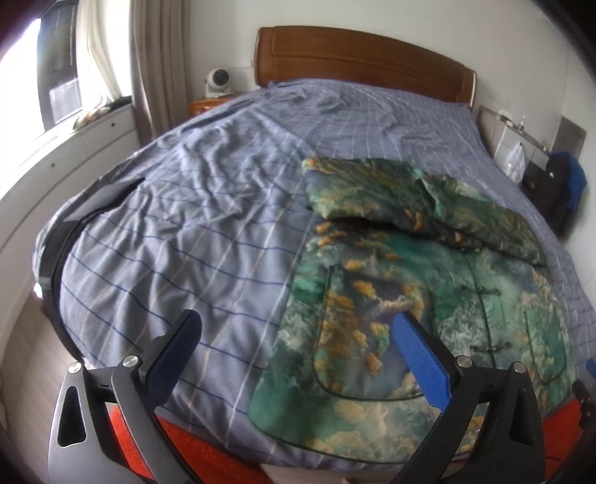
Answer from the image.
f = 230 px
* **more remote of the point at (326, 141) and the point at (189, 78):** point at (189, 78)
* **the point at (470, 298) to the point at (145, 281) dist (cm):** 42.1
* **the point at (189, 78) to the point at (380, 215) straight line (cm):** 221.6
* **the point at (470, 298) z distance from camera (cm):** 23.7
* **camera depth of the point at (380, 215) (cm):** 29.9
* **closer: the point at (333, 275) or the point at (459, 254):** point at (333, 275)
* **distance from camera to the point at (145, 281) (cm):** 23.4
